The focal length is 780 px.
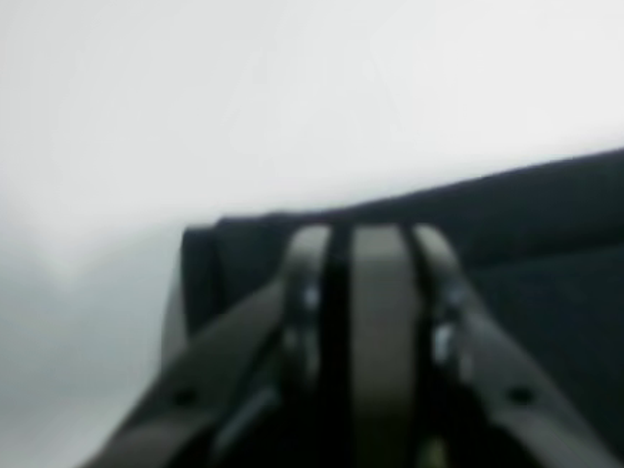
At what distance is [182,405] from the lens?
0.086 meters

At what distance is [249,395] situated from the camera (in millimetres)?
88

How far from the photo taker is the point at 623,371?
167 mm

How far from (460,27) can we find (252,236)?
81mm

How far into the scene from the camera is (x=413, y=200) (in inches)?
7.49

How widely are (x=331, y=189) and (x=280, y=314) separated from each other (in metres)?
0.110

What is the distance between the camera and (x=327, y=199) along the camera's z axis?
20.7cm

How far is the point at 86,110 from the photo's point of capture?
215 mm

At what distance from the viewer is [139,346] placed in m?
0.204

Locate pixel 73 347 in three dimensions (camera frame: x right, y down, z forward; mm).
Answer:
(-62, 30, 205)

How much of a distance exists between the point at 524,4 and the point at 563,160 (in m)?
0.054

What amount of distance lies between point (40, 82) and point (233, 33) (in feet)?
0.175

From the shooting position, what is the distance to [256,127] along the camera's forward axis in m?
0.213

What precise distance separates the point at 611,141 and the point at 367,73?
0.067m

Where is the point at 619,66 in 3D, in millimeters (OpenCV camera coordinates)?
(83, -45, 207)

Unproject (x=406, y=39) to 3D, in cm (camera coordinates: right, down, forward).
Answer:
(2.6, -5.3, 21.4)

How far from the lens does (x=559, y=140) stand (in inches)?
8.10

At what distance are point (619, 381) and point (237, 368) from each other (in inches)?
4.32
